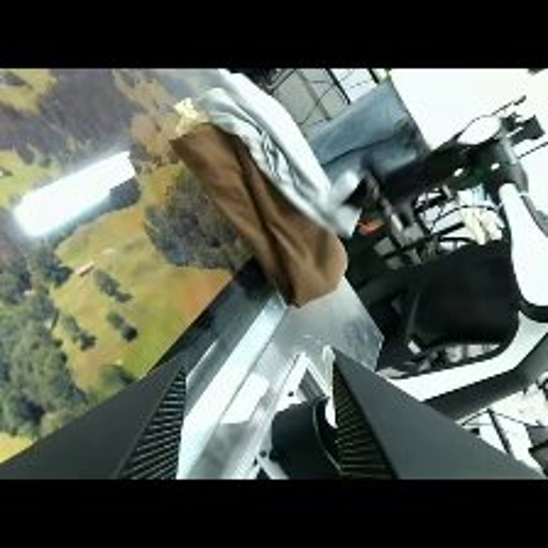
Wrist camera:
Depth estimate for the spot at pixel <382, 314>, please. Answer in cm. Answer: 196.7cm.
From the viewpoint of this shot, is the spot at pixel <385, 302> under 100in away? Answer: Yes.
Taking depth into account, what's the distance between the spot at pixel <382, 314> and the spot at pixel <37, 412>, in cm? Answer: 155.2cm.
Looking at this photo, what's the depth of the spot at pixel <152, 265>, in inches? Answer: 30.1in.
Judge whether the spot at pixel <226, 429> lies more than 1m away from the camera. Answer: No.
